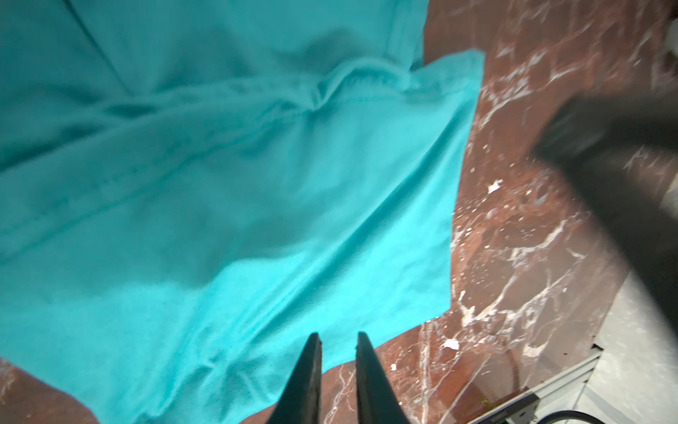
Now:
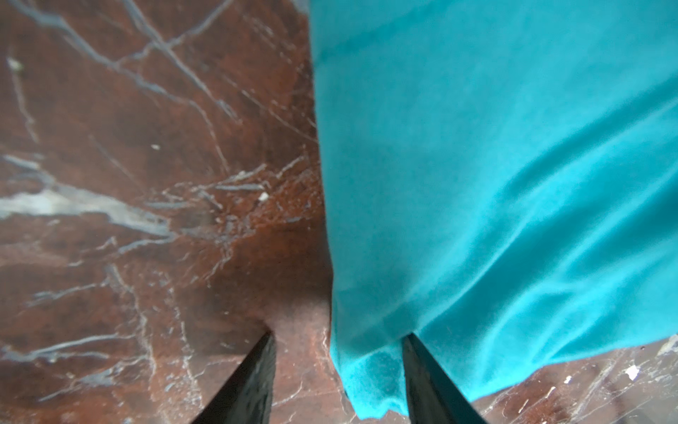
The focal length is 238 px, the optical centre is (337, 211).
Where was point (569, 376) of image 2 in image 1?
[393, 364]
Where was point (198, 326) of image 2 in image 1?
out of view
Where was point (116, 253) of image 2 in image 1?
out of view
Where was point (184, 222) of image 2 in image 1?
out of view
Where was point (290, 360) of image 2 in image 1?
out of view
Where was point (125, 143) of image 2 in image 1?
out of view
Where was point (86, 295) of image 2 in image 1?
out of view
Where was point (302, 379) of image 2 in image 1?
out of view
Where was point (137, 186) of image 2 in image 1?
out of view
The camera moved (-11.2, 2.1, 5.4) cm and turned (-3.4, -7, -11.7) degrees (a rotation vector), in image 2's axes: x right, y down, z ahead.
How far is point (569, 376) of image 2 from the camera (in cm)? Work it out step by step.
Same point in image 1: (393, 364)
Lens distortion: small, but non-square pixels can throw off triangulation
Depth by eye ~ 16.7 cm
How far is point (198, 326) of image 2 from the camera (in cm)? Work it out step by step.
Same point in image 1: out of view, so can't triangulate
Depth by eye ~ 8.6 cm
